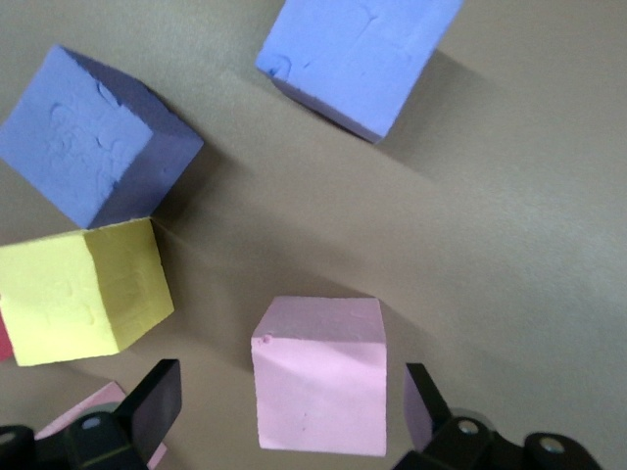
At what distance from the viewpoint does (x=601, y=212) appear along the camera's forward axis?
0.205 m

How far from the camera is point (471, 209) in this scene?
0.212 meters

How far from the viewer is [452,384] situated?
0.765ft

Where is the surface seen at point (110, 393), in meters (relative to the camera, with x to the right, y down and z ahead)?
(-0.139, 0.104, 0.253)

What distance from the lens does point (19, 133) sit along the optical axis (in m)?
0.174

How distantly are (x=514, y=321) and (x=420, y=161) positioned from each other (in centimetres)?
10.9

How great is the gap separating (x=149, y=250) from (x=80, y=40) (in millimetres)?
128

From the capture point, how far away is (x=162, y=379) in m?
0.133

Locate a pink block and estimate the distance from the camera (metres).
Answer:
(319, 378), 0.174 metres

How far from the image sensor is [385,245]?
22.1 centimetres

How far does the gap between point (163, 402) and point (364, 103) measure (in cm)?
13.6

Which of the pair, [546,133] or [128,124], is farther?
[546,133]

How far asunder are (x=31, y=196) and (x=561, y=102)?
31.7cm

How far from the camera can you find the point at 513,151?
8.03 inches

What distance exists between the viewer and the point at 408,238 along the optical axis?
0.719 feet

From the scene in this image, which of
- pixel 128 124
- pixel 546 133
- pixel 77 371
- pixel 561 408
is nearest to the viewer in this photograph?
pixel 128 124

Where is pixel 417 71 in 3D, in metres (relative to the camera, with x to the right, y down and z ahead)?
(0.040, -0.065, 0.148)

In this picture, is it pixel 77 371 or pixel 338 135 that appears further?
pixel 77 371

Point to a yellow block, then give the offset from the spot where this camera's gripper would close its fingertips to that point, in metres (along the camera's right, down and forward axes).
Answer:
(83,293), offset (-0.103, -0.036, 0.019)
